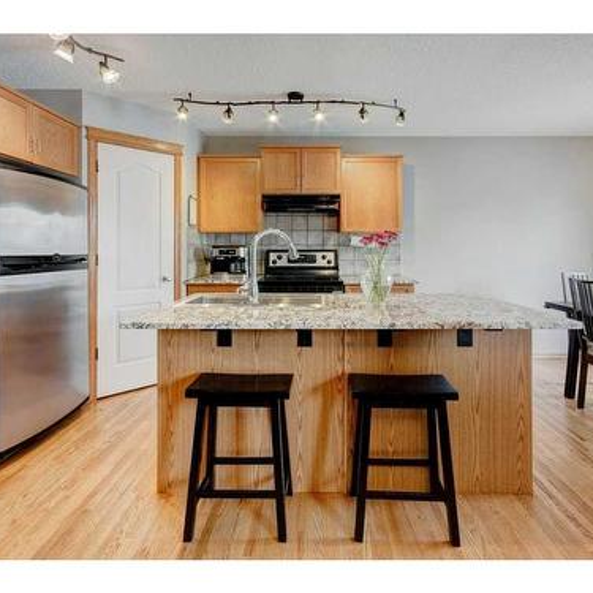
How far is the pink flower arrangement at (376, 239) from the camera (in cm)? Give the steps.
Endpoints: (360, 239), (397, 239)
Physical size ≈ 18.3 cm
Size in the image = 397 - 360 = 37 px
Focal length ≈ 520 px
Distance from the camera = focal length · physical size / size in the image = 520 · 18.3 / 37 = 257.2 cm
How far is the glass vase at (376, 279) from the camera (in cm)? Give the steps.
Endpoints: (381, 253), (372, 306)
Physical size ≈ 25.9 cm
Size in the image = √((381 - 372)² + (306 - 253)²) = 54 px
Distance from the camera = focal length · physical size / size in the image = 520 · 25.9 / 54 = 249.4 cm
